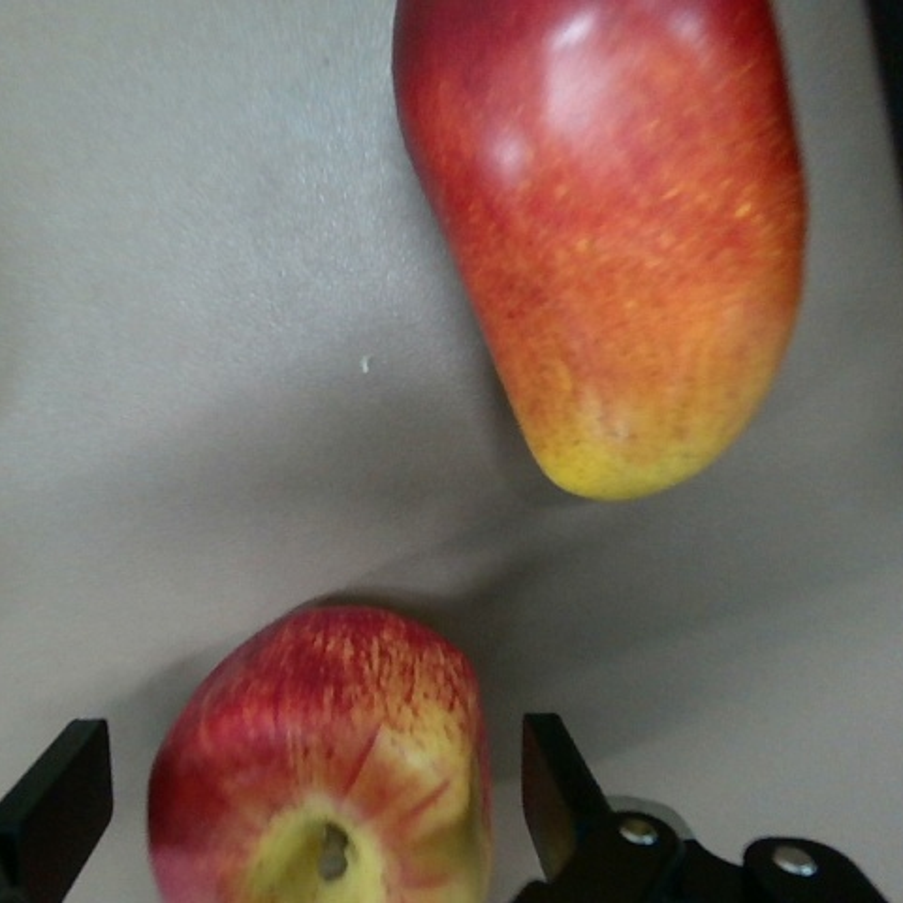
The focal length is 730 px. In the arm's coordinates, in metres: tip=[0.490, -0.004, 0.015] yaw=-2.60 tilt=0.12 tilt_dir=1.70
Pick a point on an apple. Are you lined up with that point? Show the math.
Apple: pixel (318, 762)
Where the gripper would land: (319, 735)
Gap right in the image: about 0.004 m
Gap up in the image: about 0.017 m (measured parallel to the ground, though from here the point appears below the landing spot)
Image right, in the arm's axes = (cos(yaw), sin(yaw)) = (cos(-2.60), sin(-2.60)) = (-0.857, -0.516)
Image up, in the arm's axes = (-sin(yaw), cos(yaw)) = (0.516, -0.857)
Move = gap right * image right + gap up * image up = 0.004 * (-0.857, -0.516) + 0.017 * (0.516, -0.857) = (0.005, -0.017) m
Goal = tip + move = (0.490, -0.004) + (0.005, -0.017) = (0.495, -0.021) m
Length of the move = sqrt(0.005^2 + (-0.017)^2) = 0.018 m
Lined up (within 0.02 m)? 0.018 < 0.02, so yes
